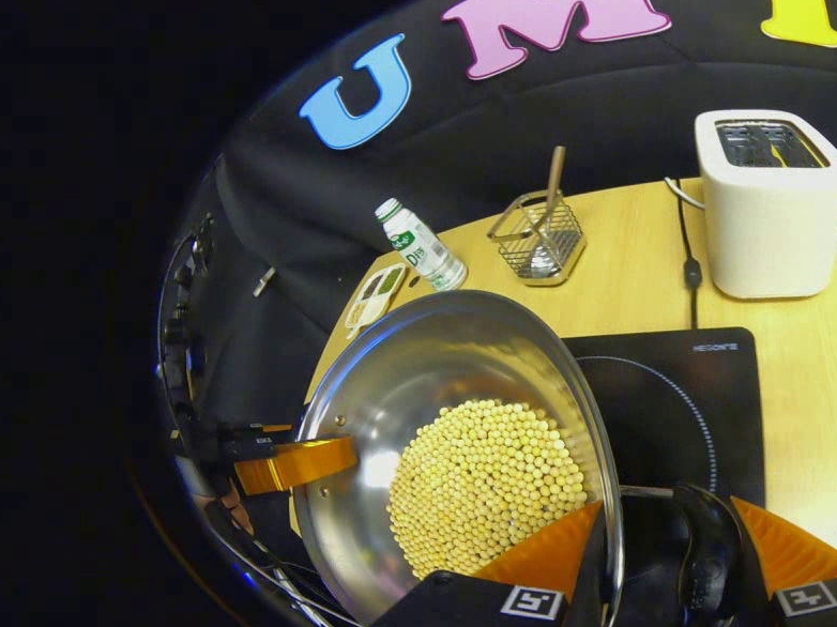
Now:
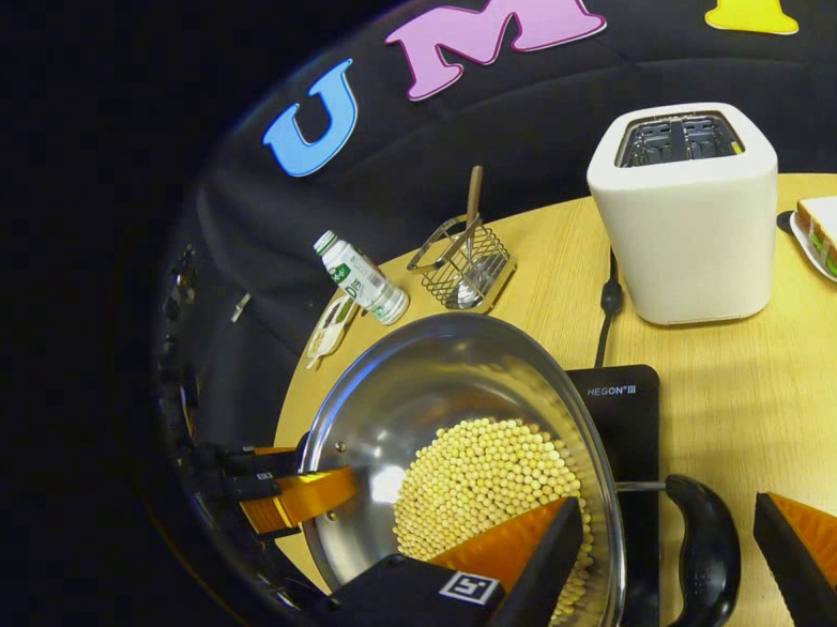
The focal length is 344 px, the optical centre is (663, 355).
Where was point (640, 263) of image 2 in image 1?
[727, 246]
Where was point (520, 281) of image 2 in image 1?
[593, 256]
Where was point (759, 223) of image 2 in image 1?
[831, 222]
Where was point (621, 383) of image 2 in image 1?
[723, 341]
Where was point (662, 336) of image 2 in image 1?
[738, 308]
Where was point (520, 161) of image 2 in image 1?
[578, 145]
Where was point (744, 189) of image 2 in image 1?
[824, 195]
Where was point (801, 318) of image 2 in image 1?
out of view
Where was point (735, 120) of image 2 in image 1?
[808, 131]
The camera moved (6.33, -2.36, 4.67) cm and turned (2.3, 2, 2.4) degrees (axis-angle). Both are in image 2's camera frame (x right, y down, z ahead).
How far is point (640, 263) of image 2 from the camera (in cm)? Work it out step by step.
Same point in image 1: (727, 246)
Lens distortion: too large to triangulate
Depth ~ 23.3 cm
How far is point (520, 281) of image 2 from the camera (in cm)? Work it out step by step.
Same point in image 1: (593, 256)
Lens distortion: too large to triangulate
Depth ~ 39.8 cm
